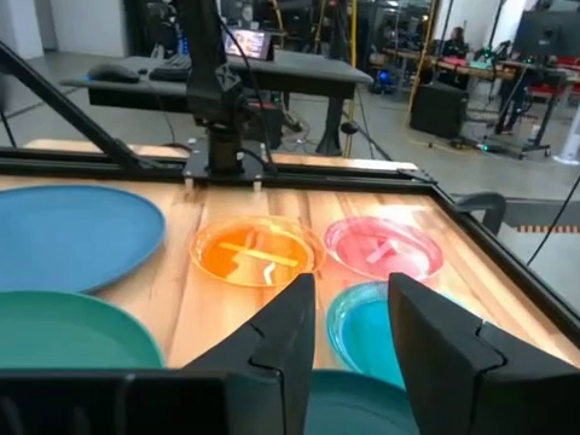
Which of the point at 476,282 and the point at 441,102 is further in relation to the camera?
the point at 441,102

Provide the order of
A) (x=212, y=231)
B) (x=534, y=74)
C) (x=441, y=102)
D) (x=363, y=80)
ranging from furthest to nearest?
(x=441, y=102) > (x=534, y=74) > (x=363, y=80) > (x=212, y=231)

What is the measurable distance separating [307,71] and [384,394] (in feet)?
2.997

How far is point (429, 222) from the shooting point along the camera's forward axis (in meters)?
0.599

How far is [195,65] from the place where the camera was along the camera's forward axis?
21.85 inches

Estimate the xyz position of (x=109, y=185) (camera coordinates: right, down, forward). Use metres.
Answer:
(-0.270, -0.048, 0.612)

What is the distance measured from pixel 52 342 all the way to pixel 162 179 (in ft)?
1.166

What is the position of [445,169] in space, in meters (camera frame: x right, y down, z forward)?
(1.334, -0.410, 3.272)

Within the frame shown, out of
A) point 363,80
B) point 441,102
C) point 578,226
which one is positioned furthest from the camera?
point 441,102

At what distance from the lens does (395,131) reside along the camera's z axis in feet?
14.085

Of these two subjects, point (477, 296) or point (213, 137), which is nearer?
point (477, 296)

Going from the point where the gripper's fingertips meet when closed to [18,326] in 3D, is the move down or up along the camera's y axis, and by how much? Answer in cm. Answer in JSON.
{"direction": "down", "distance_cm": 6.8}

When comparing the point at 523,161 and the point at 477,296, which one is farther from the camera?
the point at 523,161

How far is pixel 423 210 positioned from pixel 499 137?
405.6 cm

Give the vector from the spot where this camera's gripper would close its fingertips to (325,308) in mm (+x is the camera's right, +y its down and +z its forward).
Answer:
(18, 74, 292)

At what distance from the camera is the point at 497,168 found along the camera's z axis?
11.339 feet

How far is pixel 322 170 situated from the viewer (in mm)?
714

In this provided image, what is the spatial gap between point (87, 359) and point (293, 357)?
0.310 m

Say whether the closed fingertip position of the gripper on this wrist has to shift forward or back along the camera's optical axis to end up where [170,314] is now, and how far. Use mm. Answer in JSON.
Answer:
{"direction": "forward", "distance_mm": 268}

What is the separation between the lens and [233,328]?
1.202ft

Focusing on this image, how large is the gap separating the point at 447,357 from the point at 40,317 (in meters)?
0.356

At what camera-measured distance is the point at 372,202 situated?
652 mm

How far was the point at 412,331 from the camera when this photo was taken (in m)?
0.084

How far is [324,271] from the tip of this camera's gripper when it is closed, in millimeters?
354

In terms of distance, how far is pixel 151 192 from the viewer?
23.95 inches

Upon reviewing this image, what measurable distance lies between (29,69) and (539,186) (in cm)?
355.8

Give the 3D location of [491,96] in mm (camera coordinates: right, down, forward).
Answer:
(2177, -1315, 4072)
